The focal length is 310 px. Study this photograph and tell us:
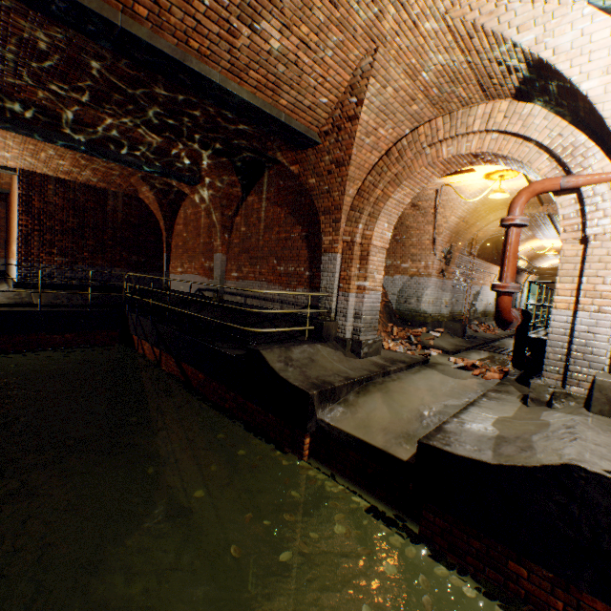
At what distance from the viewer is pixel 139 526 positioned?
7.47m

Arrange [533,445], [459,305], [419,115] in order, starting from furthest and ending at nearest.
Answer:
1. [459,305]
2. [419,115]
3. [533,445]

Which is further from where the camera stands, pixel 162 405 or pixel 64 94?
pixel 162 405

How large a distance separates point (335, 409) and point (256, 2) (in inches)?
213

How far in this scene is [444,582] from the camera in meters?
3.28

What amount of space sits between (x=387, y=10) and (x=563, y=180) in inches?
125

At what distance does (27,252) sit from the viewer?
1047 centimetres

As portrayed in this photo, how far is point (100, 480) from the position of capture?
9.00 m

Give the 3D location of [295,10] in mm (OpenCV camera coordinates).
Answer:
(-118, -3482, 3611)

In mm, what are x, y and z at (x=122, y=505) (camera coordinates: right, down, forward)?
(-4848, 5304, 8102)

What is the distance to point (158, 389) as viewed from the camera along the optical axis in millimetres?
8797

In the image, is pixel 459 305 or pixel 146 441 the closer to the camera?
pixel 146 441

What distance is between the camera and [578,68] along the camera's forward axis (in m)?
3.49

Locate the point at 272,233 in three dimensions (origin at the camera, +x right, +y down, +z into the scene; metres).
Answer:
(-0.95, -2.08, 8.80)

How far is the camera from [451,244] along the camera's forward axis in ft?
36.2

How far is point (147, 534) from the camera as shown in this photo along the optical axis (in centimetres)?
725

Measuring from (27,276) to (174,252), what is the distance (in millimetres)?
4990

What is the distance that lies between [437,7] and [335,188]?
3.35m

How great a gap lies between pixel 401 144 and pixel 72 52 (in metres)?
5.60

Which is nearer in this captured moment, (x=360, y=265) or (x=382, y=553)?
(x=382, y=553)

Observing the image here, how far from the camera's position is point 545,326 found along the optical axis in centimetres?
658

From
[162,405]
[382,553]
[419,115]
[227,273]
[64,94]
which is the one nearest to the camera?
[382,553]

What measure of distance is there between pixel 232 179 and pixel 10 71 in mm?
4873
